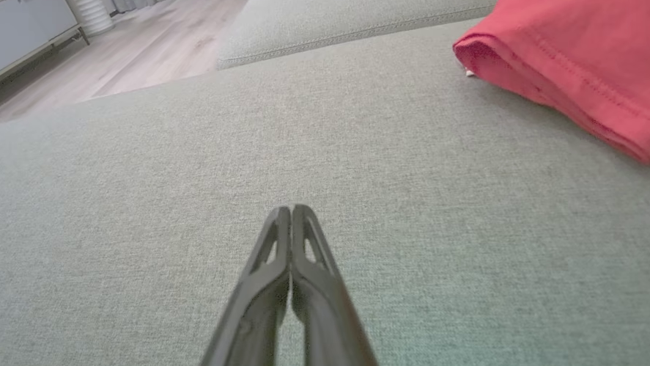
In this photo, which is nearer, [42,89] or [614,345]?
[614,345]

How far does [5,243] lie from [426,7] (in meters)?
0.593

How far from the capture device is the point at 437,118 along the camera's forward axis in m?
0.249

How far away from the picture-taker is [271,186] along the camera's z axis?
0.224 meters

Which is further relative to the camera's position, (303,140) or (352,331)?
(303,140)

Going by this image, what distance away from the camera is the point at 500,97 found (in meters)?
0.256

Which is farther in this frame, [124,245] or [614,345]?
[124,245]

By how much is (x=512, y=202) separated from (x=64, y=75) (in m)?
2.686

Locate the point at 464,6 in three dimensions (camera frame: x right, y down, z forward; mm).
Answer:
(206, -261, 556)

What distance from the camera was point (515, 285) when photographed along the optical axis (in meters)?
0.159

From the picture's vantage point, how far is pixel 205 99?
344 mm

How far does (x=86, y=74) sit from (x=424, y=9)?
2.143 metres

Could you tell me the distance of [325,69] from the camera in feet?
1.137

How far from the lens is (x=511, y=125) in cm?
23.2

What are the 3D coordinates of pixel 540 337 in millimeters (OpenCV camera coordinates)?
(82, 59, 144)

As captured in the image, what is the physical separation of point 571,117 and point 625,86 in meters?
0.027

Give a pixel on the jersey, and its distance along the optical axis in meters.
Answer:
(616,49), 0.199 meters

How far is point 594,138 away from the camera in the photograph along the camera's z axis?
0.213m
